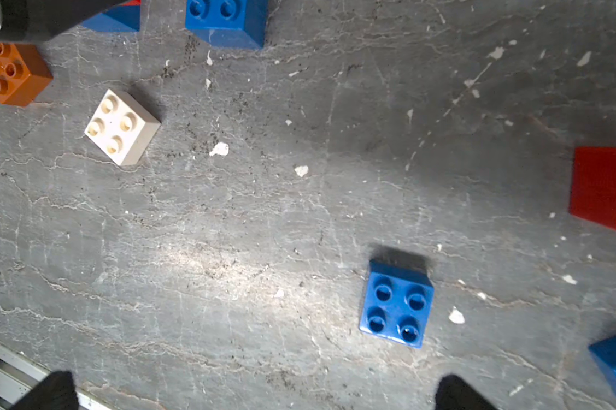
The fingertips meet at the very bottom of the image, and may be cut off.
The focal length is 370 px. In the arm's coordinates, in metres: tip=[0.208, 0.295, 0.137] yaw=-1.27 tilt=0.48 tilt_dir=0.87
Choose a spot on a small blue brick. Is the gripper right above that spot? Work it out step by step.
Small blue brick: at (394, 302)
Where the gripper would land: (320, 259)
Offset right in the picture ≈ 0.040 m
Offset up in the picture ≈ -0.013 m
Picture right, in the arm's axes = (cos(yaw), sin(yaw)) = (cos(-1.27), sin(-1.27)) = (0.296, -0.955)
Picture up, in the arm's axes = (-sin(yaw), cos(yaw)) = (0.955, 0.296)
Move = offset right × picture right + offset up × picture up = 0.040 × (0.296, -0.955) + (-0.013) × (0.955, 0.296) = (-0.001, -0.042) m
Target = tip + move = (0.208, 0.295) + (-0.001, -0.042) = (0.207, 0.253) m
Length of the move = √((-0.001)² + (-0.042)²) = 0.042 m
Lined up (within 0.02 m)? 0.042 ≥ 0.02, so no
